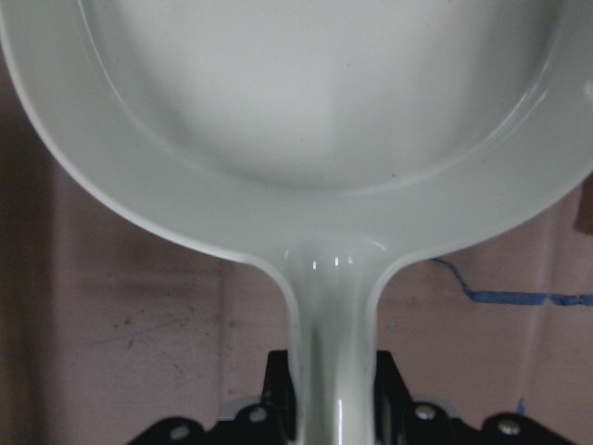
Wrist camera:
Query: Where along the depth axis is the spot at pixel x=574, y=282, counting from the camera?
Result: It's 33.5 cm away.
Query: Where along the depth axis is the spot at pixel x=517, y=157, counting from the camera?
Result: It's 17.5 cm away.
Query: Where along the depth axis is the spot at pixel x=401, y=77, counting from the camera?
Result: It's 19.8 cm away.
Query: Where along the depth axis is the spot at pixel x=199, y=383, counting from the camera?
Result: It's 35.7 cm away.
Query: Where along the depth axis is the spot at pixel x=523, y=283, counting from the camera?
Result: It's 33.6 cm away.
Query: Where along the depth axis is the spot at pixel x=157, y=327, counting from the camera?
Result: It's 34.8 cm away.
